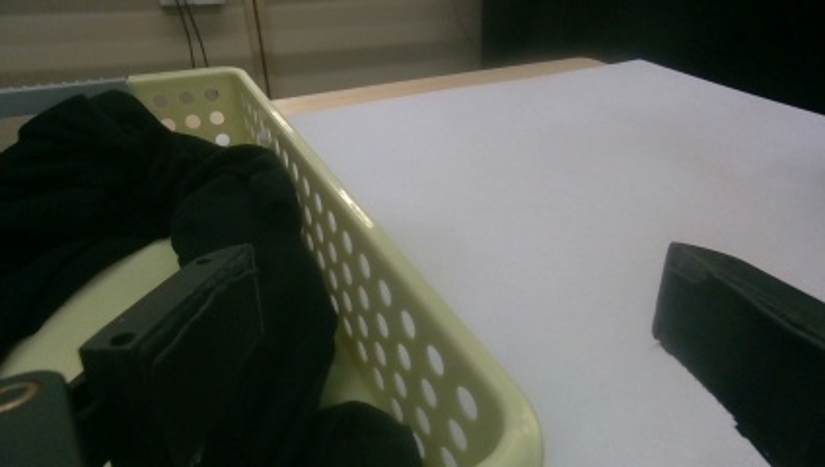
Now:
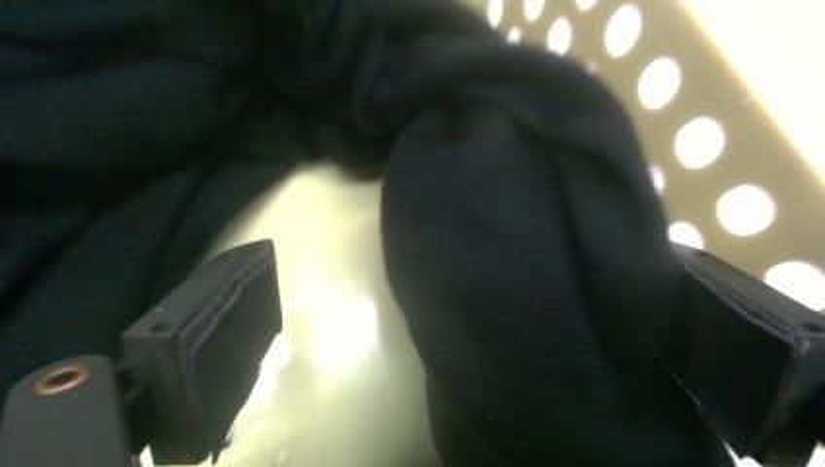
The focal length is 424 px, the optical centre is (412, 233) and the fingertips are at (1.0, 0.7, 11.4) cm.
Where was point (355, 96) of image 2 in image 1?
[180, 194]
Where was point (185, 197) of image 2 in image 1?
[69, 256]
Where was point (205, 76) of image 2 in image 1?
[98, 193]
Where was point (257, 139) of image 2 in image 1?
[126, 225]
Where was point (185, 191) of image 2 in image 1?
[73, 252]
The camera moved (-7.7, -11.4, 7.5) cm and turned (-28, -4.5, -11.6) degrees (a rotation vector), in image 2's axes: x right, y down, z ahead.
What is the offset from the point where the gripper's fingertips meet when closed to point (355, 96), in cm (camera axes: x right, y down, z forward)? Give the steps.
Same point in image 1: (180, 194)
Lens distortion: small
Corrected for the turn = (180, 194) rotated by (28, 4.5, 11.6) degrees = (215, -92)
Disparity in y = -92 − 96 = -188 px
Pixels from centre = -92 − 233 = -325 px
Depth = (focal length × move down − pixels from centre × move ahead) ÷ disparity = (424 × (-11.4) − (-325) × 7.5) ÷ (-188) = (-4833.6 − (-2437.5)) ÷ (-188) = -2396.1 ÷ (-188) = 12.7 cm
Right of the camera = (x − centre x) × depth ÷ focal length = (355 − 412) × 12.7 ÷ 424 = -1.7 cm
Down from the camera = (y − centre y) × depth ÷ focal length = (96 − 233) × 12.7 ÷ 424 = -4.1 cm
From the fingertips = (right, down, depth) − fingertips = (-1.7, -4.1, 12.7) − (1.0, 0.7, 11.4) = (-2.7, -4.8, 1.3) cm
Between the fingers? no
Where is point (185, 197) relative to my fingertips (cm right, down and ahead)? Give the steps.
Same point in image 1: (69, 256)
Lens distortion: small
Corrected for the turn = (69, 256) rotated by (28, 4.5, 11.6) degrees = (103, -33)
Disparity in y = -33 − 197 = -230 px
Pixels from centre = -33 − 233 = -266 px
Depth = (focal length × move down − pixels from centre × move ahead) ÷ disparity = (424 × (-11.4) − (-266) × 7.5) ÷ (-230) = (-4833.6 − (-1995)) ÷ (-230) = -2838.6 ÷ (-230) = 12.3 cm
Right of the camera = (x − centre x) × depth ÷ focal length = (185 − 412) × 12.3 ÷ 424 = -6.6 cm
Down from the camera = (y − centre y) × depth ÷ focal length = (197 − 233) × 12.3 ÷ 424 = -1.0 cm
From the fingertips = (right, down, depth) − fingertips = (-6.6, -1.0, 12.3) − (1.0, 0.7, 11.4) = (-7.6, -1.7, 0.9) cm
Between the fingers? no
